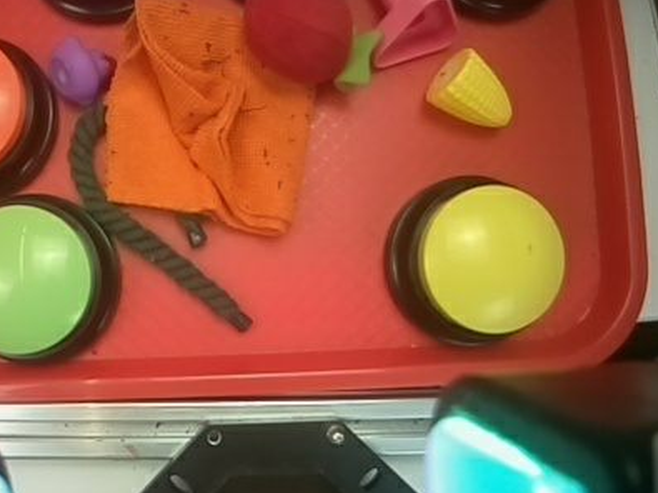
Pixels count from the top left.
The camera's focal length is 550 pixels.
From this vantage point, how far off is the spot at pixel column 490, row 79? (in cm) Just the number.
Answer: 28.8
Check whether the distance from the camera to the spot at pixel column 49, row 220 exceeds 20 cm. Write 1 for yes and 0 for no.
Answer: 1
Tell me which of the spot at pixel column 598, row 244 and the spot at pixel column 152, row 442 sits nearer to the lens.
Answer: spot at pixel column 152, row 442
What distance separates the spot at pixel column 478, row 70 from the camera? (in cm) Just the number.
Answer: 28.2
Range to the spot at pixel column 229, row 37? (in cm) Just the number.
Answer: 26.8
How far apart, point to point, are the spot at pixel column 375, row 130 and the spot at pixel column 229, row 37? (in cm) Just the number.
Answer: 9.1
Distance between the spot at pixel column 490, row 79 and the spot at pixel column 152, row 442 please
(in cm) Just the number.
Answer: 25.7
